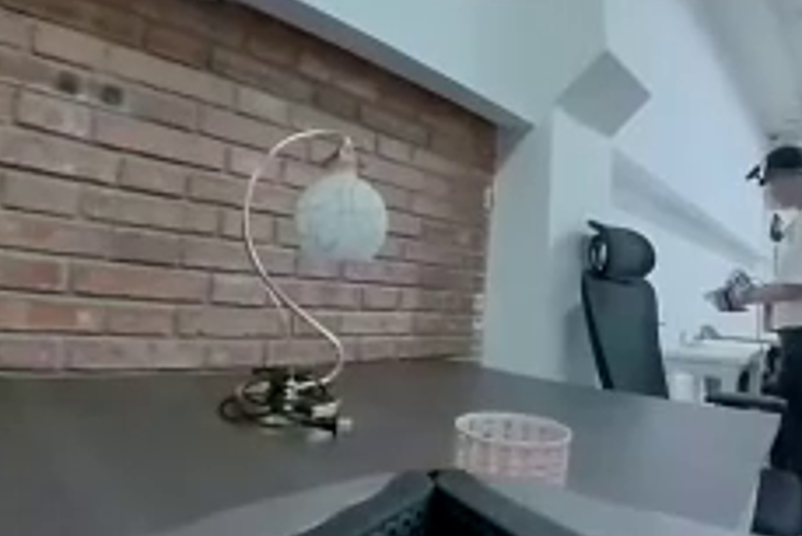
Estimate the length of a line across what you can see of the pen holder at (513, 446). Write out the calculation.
Physical span ≈ 8.3 cm
Edge pixels: (452, 444), (568, 450)
Span in the image = √((568 − 452)² + (450 − 444)²) = 116 px
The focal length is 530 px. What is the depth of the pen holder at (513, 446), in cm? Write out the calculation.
Distance from the camera = focal length × physical span / span in the image = 530 × 8.3 / 116 = 37.9 cm
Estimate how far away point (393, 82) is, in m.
1.287
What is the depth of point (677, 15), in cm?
291.4
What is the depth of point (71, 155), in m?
0.735
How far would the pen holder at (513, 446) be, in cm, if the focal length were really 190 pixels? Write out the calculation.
Distance from the camera = focal length × physical span / span in the image = 190 × 8.3 / 116 = 13.6 cm
